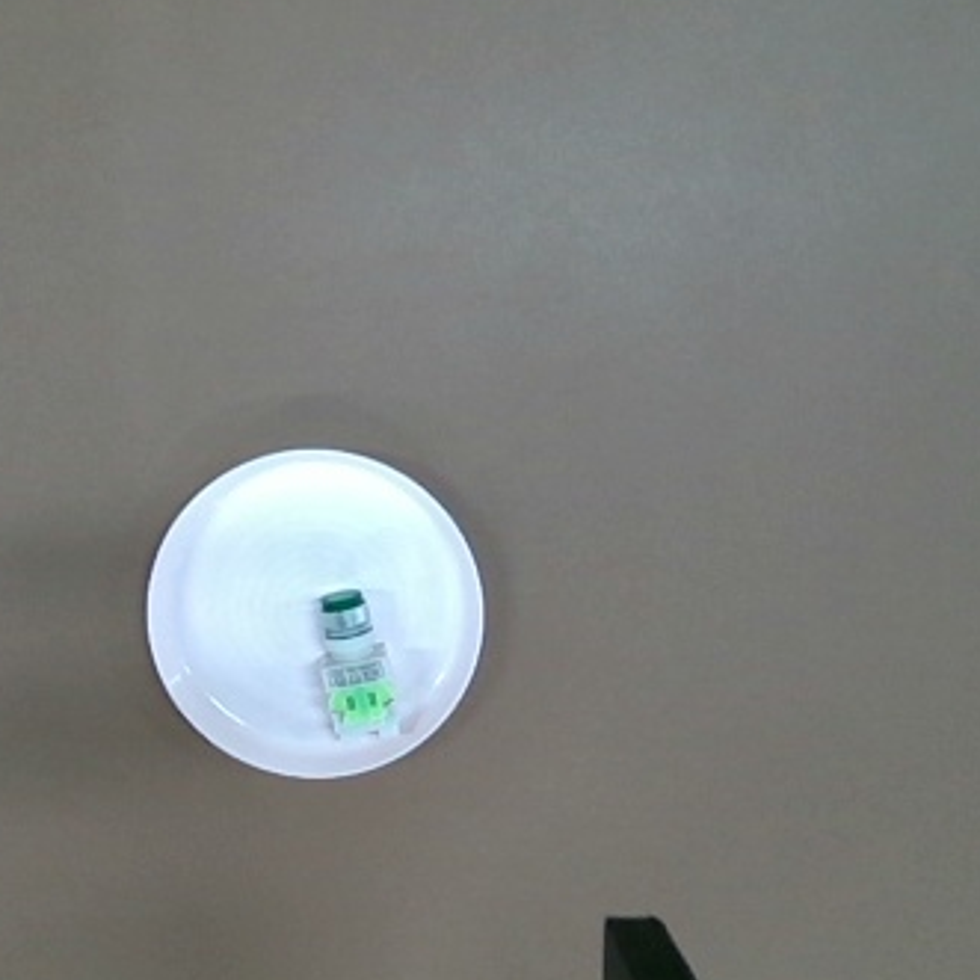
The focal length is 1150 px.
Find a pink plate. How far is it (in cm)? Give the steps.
Position in the image: (235, 614)
Edges: (146, 615), (484, 615)
Size in the image = 484 - 146 = 338 px
Actual size: about 18.6 cm
Distance = focal length * actual size / size in the image = 1150 * 18.6 / 338 = 63.3 cm
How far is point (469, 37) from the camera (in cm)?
59.2
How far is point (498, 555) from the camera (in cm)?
63.6
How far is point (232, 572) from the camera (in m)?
0.64
